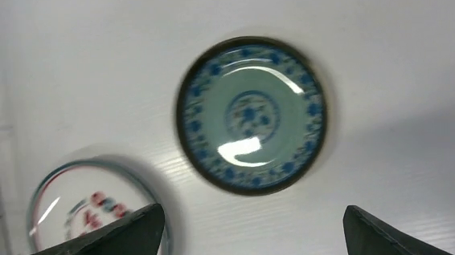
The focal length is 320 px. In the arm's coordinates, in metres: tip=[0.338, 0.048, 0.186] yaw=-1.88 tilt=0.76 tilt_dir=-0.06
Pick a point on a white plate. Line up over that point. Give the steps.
White plate: at (86, 194)
Going straight down, the gripper lands at: (298, 168)
Error right in the image ≈ -0.244 m
Error up in the image ≈ -0.037 m
Image right, in the arm's axes = (cos(yaw), sin(yaw)) = (cos(-1.88), sin(-1.88)) = (-0.304, -0.953)
Image up, in the arm's axes = (-sin(yaw), cos(yaw)) = (0.953, -0.304)
Move = error right × image right + error up × image up = -0.244 × (-0.304, -0.953) + (-0.037) × (0.953, -0.304) = (0.039, 0.244) m
Target = tip + move = (0.338, 0.048) + (0.039, 0.244) = (0.377, 0.292) m
Length of the move = √(0.039² + 0.244²) = 0.247 m
Lined up before the move (within 0.02 m)? 0.247 ≥ 0.02, so no
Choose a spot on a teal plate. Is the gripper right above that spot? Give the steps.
Teal plate: at (252, 107)
Going straight down, the gripper lands at: (298, 168)
Error right in the image ≈ -0.046 m
Error up in the image ≈ 0.058 m
Image right, in the arm's axes = (cos(yaw), sin(yaw)) = (cos(-1.88), sin(-1.88)) = (-0.304, -0.953)
Image up, in the arm's axes = (-sin(yaw), cos(yaw)) = (0.953, -0.304)
Move = error right × image right + error up × image up = -0.046 × (-0.304, -0.953) + 0.058 × (0.953, -0.304) = (0.069, 0.026) m
Target = tip + move = (0.338, 0.048) + (0.069, 0.026) = (0.407, 0.074) m
Length of the move = √(0.069² + 0.026²) = 0.074 m
Lined up (within 0.02 m)? 0.074 ≥ 0.02, so no
